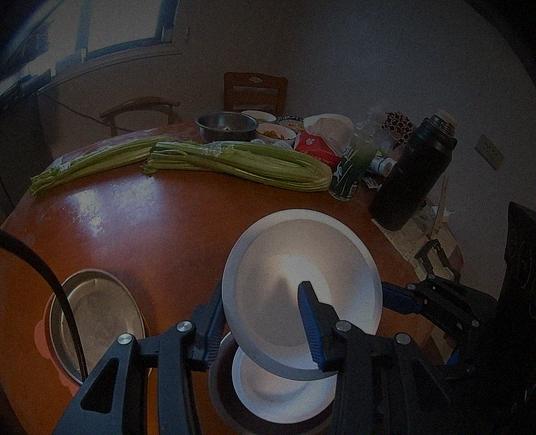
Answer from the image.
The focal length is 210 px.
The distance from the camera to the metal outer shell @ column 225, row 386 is 5.9 inches.
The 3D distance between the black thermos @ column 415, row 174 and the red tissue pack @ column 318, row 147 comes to 9.1 inches.
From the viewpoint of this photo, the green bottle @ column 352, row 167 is 14.9 inches away.
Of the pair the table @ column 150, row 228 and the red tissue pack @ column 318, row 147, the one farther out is the red tissue pack.
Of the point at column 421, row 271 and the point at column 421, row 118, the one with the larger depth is the point at column 421, row 118.
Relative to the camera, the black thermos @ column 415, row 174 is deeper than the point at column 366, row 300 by 7.2 inches.
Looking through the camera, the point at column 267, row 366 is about 3.7 inches away.
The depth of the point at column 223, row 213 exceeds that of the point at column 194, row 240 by 1.9 inches.
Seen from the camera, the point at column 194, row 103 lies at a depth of 41.6 inches.
